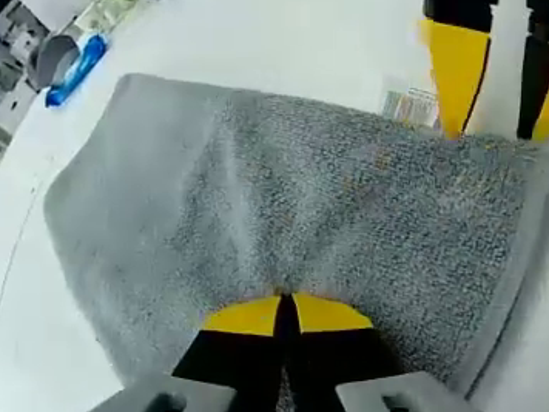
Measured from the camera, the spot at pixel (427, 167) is 113 mm away.
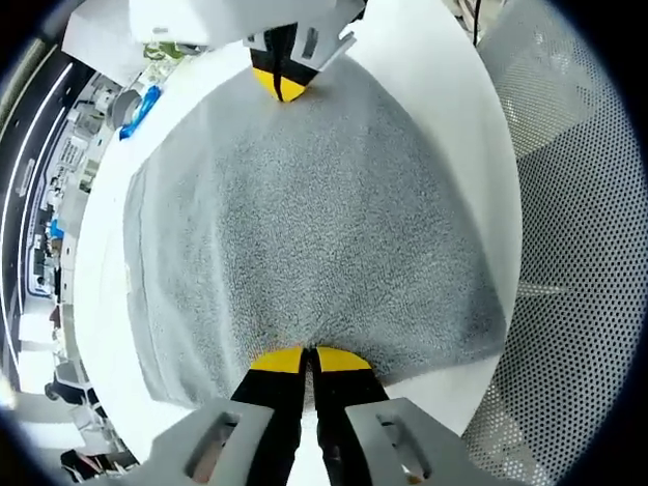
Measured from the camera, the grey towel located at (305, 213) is 125 mm away.
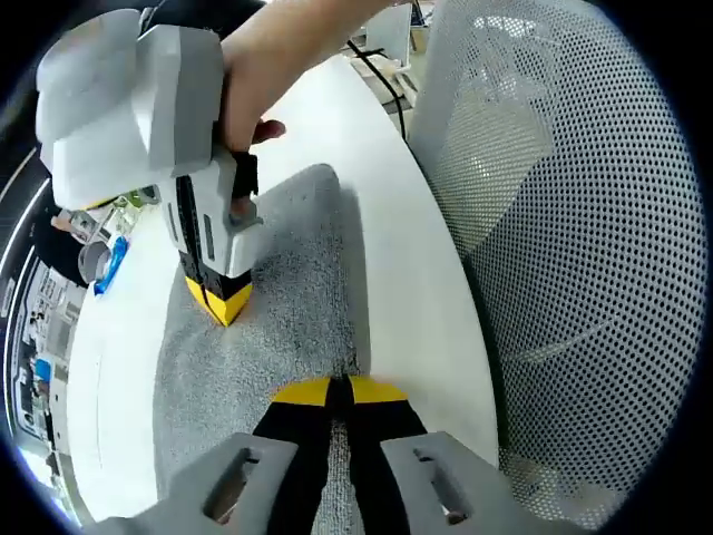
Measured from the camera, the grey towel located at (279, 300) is 147 mm away.
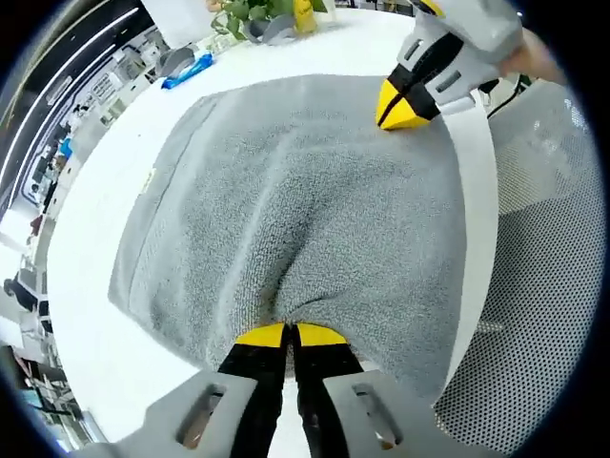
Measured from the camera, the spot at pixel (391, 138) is 199 mm away.
